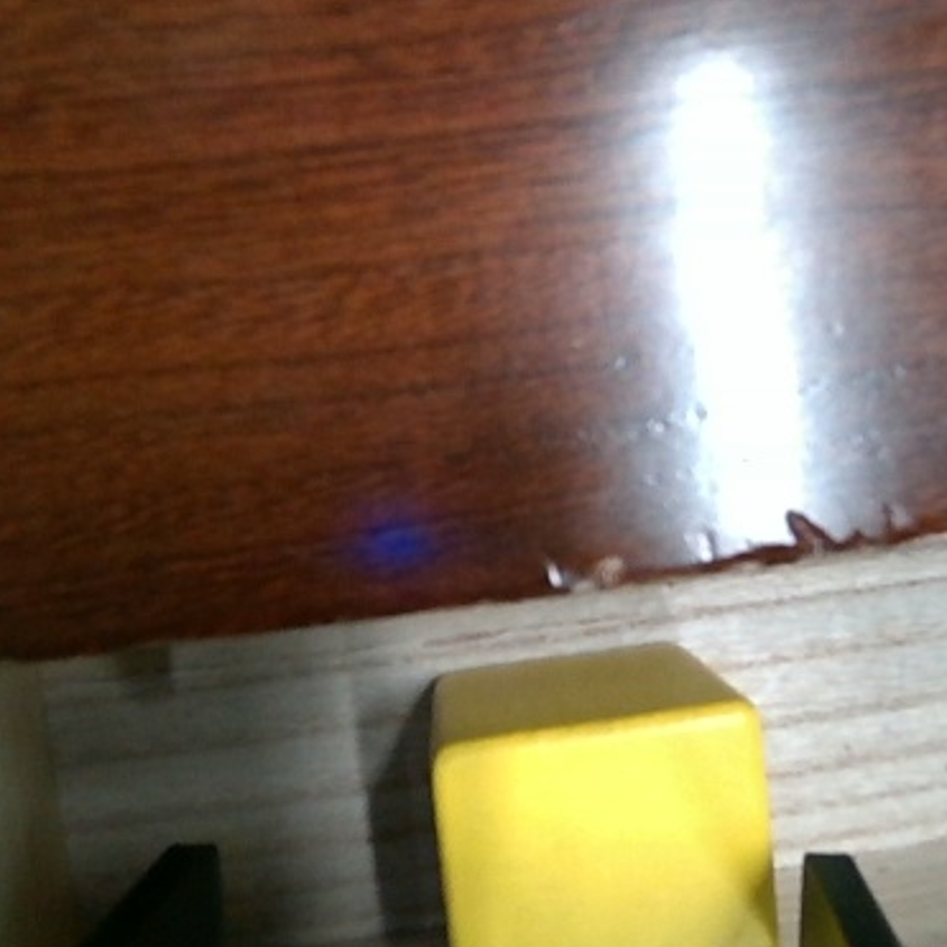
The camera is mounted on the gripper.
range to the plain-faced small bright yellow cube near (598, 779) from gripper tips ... 3 cm
